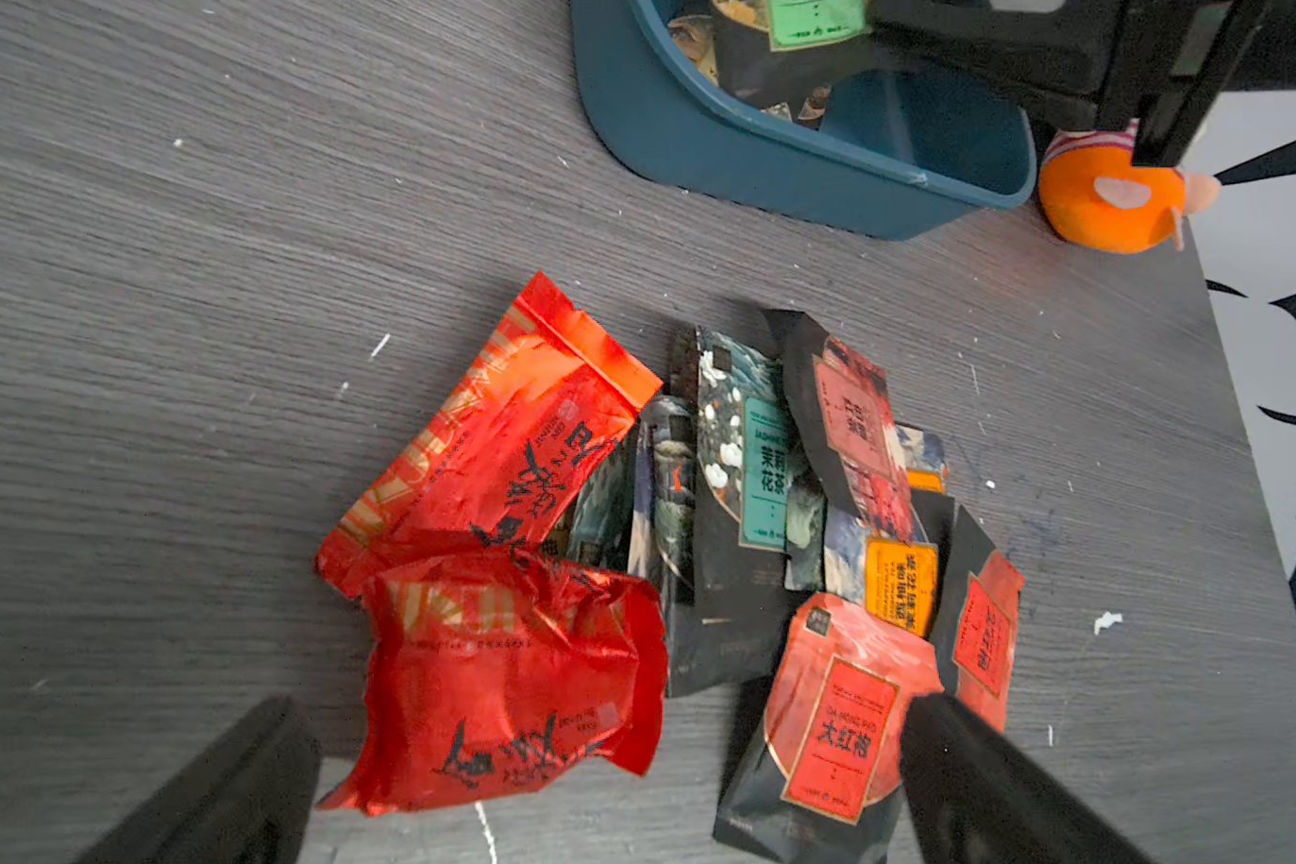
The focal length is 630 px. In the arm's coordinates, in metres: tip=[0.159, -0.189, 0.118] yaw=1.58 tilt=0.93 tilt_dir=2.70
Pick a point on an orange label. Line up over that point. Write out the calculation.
Orange label: pixel (897, 583)
Spot straight below the gripper: (444, 693)
Offset right in the picture ~ 0.186 m
Offset up in the picture ~ 0.027 m
Picture right, in the arm's axes = (cos(yaw), sin(yaw)) = (cos(1.58), sin(1.58)) = (-0.009, 1.000)
Picture up, in the arm's axes = (-sin(yaw), cos(yaw)) = (-1.000, -0.009)
Move = offset right * picture right + offset up * picture up = 0.186 * (-0.009, 1.000) + 0.027 * (-1.000, -0.009) = (-0.029, 0.186) m
Target = tip + move = (0.159, -0.189) + (-0.029, 0.186) = (0.130, -0.003) m
Length of the move = sqrt((-0.029)**2 + 0.186**2) = 0.188 m
Lined up to begin with (within 0.02 m)? 0.188 >= 0.02, so no
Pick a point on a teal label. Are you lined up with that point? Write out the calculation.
Teal label: pixel (750, 469)
Spot straight below the gripper: (444, 693)
Offset right in the picture ~ 0.104 m
Offset up in the picture ~ 0.060 m
Picture right, in the arm's axes = (cos(yaw), sin(yaw)) = (cos(1.58), sin(1.58)) = (-0.009, 1.000)
Picture up, in the arm's axes = (-sin(yaw), cos(yaw)) = (-1.000, -0.009)
Move = offset right * picture right + offset up * picture up = 0.104 * (-0.009, 1.000) + 0.060 * (-1.000, -0.009) = (-0.061, 0.103) m
Target = tip + move = (0.159, -0.189) + (-0.061, 0.103) = (0.098, -0.086) m
Length of the move = sqrt((-0.061)**2 + 0.103**2) = 0.120 m
Lined up (within 0.02 m)? 0.120 >= 0.02, so no
